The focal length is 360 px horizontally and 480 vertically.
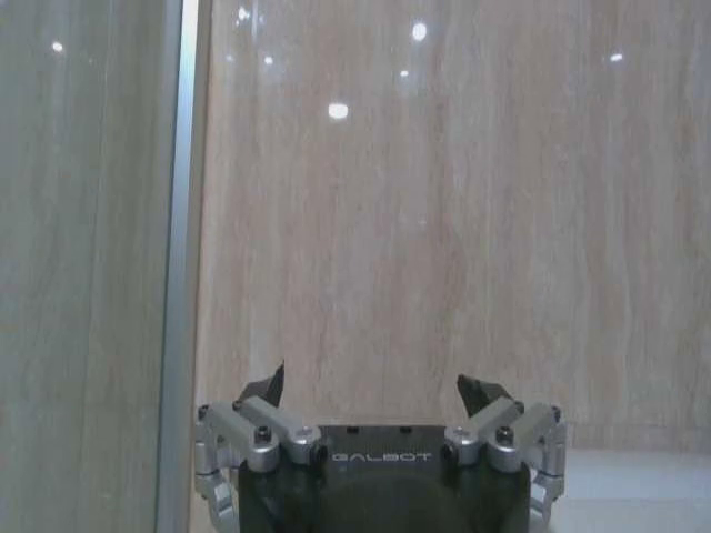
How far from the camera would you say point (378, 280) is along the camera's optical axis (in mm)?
542

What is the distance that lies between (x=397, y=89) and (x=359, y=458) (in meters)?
0.528

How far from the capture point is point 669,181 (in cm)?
56.6

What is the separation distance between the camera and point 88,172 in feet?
1.665

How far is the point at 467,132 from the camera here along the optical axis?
57.1 cm

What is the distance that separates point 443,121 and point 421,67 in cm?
7.6

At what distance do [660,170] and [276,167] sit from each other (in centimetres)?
60.6

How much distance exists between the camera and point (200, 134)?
0.526 meters

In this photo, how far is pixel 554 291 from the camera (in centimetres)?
55.4

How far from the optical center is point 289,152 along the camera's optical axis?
55.0 centimetres

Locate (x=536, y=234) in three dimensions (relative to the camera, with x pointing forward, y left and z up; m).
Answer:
(0.561, -0.281, 0.044)

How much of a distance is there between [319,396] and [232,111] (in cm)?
34.7

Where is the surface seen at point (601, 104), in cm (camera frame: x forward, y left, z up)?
(57.7, -39.7, 20.4)

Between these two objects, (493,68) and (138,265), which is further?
(493,68)

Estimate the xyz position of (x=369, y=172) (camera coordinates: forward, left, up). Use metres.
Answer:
(0.556, -0.020, 0.115)

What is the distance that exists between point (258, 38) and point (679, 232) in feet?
2.293

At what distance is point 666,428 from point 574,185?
11.93 inches

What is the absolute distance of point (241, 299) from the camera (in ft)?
1.712

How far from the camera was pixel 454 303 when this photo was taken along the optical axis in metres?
0.549
